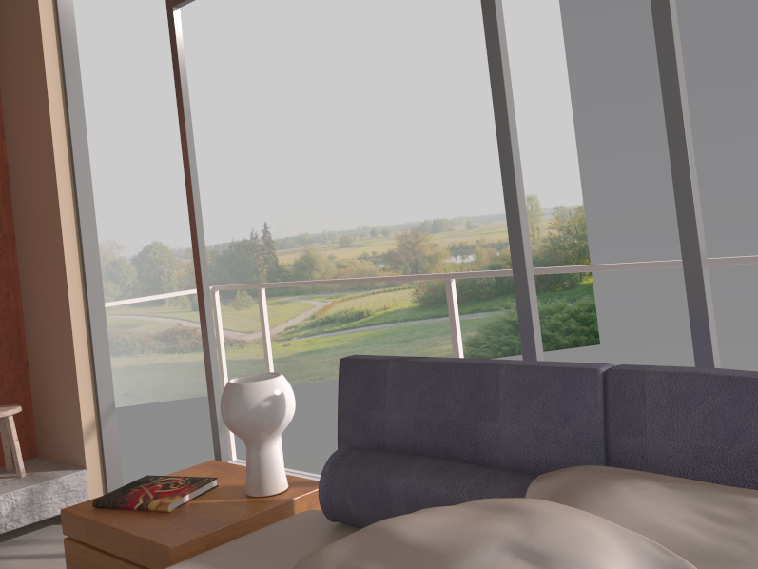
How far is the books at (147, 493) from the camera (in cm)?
259.6
